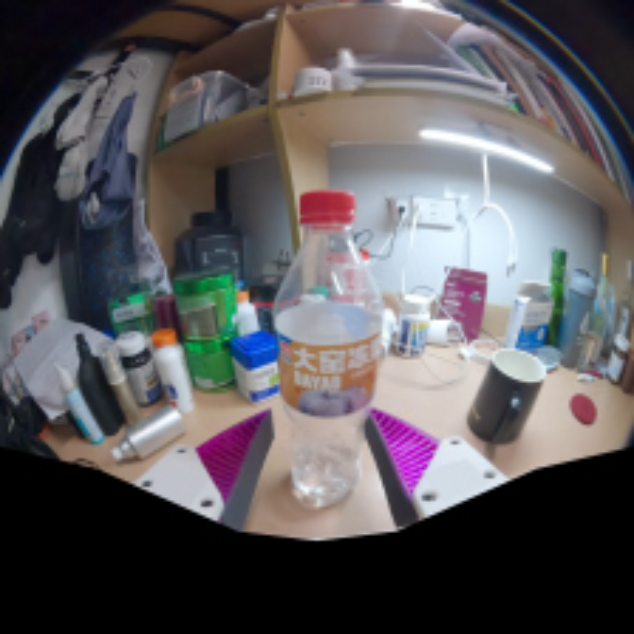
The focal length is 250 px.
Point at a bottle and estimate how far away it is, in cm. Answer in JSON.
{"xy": [332, 349], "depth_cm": 10.8}
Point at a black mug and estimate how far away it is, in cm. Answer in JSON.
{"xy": [513, 380], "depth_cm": 20.1}
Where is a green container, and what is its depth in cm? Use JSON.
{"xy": [205, 304], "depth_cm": 30.5}
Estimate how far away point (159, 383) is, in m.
0.32
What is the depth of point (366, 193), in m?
0.66
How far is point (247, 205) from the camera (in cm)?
78.6
